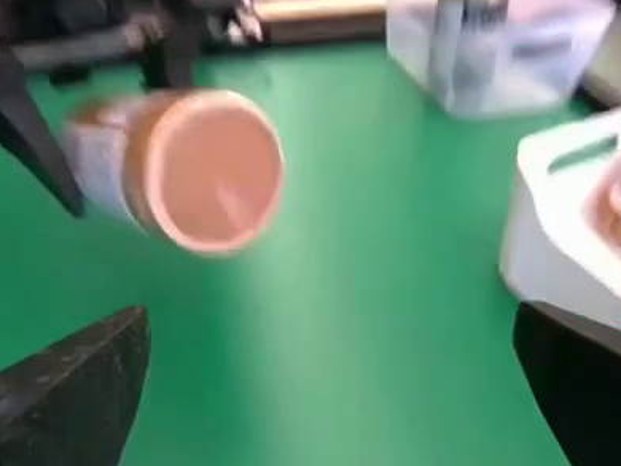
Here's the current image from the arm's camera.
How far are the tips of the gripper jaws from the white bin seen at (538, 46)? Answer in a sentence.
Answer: Distance from the claw tips to the white bin seen at (538, 46) is estimated at 43.5 cm.
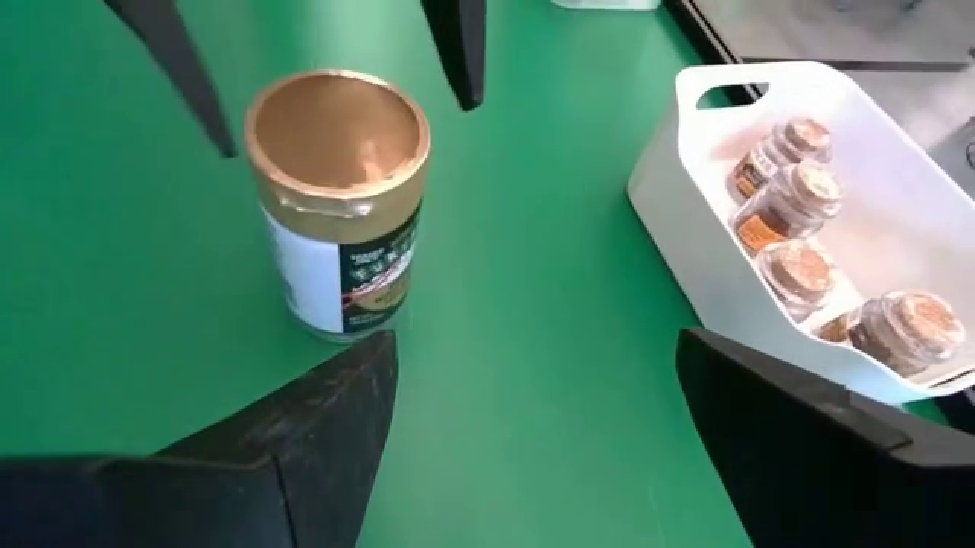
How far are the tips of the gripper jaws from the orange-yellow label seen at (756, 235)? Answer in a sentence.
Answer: Distance from the claw tips to the orange-yellow label seen at (756, 235) is estimated at 25.6 cm.
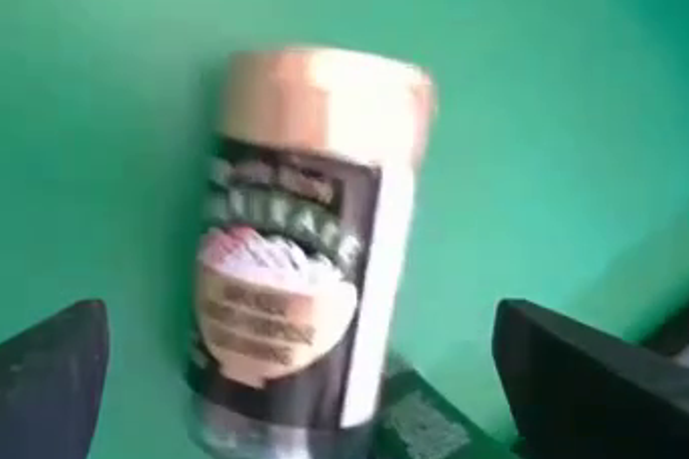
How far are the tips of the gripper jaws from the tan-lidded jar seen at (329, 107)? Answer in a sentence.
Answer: Distance from the claw tips to the tan-lidded jar seen at (329, 107) is estimated at 6.8 cm.
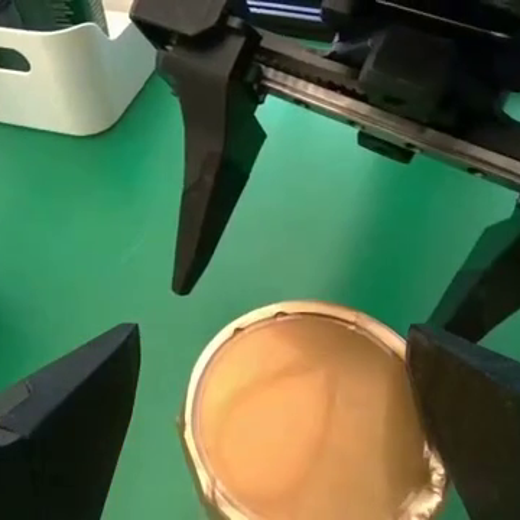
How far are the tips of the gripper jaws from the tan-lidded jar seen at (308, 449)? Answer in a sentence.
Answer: Distance from the claw tips to the tan-lidded jar seen at (308, 449) is estimated at 2.5 cm.
